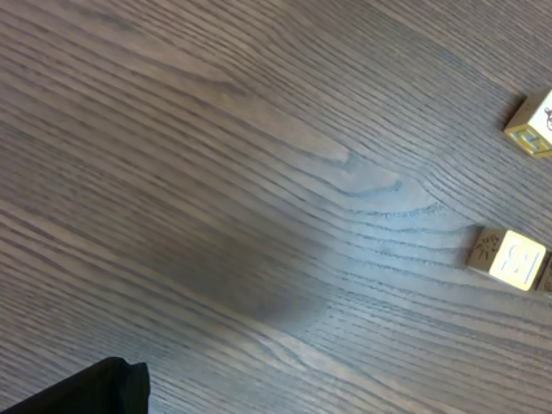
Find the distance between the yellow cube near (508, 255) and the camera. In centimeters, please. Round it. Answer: 26
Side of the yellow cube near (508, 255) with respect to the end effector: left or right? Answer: right
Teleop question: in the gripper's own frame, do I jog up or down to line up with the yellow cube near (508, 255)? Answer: down
